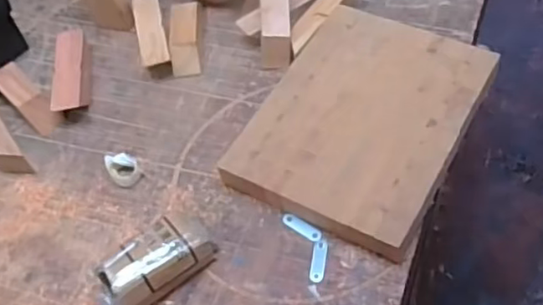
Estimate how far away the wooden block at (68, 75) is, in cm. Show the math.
Opposite edges: (73, 29), (70, 110)
Real size ≈ 12.3 cm
Apparent size = √((73 − 70)² + (110 − 29)²) = 81 px
Focal length ≈ 600 px
Depth = focal length × real size / apparent size = 600 × 12.3 / 81 = 91.1 cm
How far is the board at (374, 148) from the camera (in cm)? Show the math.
Opposite edges: (415, 26), (316, 226)
Real size ≈ 30.0 cm
Apparent size = √((415 − 316)² + (226 − 26)²) = 223 px
Depth = focal length × real size / apparent size = 600 × 30.0 / 223 = 80.7 cm
